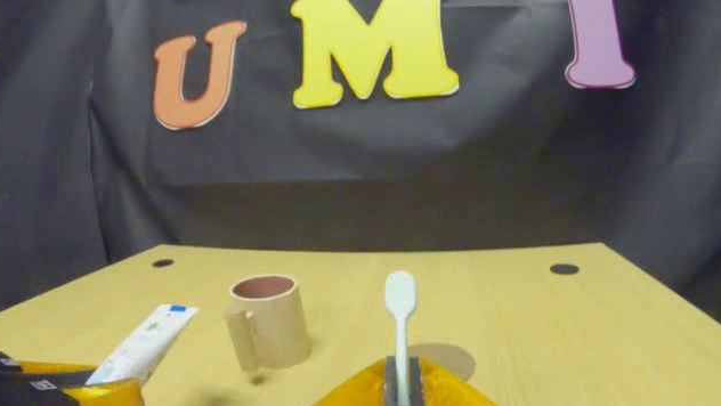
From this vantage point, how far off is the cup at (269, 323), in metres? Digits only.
0.341

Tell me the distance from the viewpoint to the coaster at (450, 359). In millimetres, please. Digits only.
355

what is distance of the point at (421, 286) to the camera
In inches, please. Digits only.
22.9

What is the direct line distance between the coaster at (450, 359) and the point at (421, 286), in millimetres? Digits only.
229

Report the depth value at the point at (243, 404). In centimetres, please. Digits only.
28.9

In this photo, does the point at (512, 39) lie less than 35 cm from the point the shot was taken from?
no

